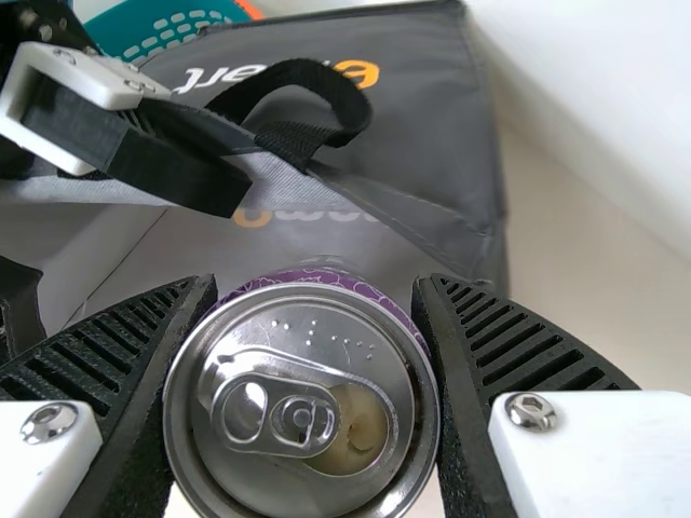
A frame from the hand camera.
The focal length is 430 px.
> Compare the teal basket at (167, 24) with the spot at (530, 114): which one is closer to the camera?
spot at (530, 114)
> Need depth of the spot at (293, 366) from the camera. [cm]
8.5
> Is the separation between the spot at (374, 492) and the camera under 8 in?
yes
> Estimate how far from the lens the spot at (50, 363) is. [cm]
7.8
